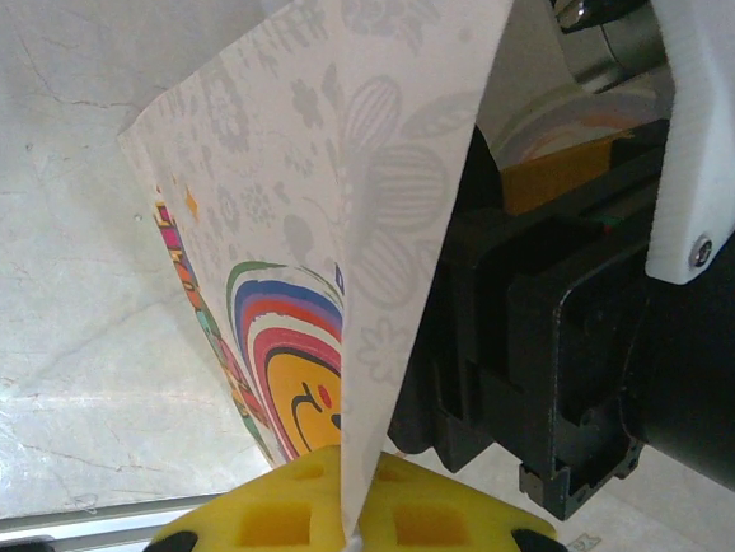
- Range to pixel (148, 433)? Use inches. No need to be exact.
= 12
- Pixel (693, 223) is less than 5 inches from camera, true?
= yes
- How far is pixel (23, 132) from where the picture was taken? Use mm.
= 241
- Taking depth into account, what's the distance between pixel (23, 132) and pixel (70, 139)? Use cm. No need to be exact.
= 2
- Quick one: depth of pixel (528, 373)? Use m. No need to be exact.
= 0.09
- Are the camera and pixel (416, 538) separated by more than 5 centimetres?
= yes
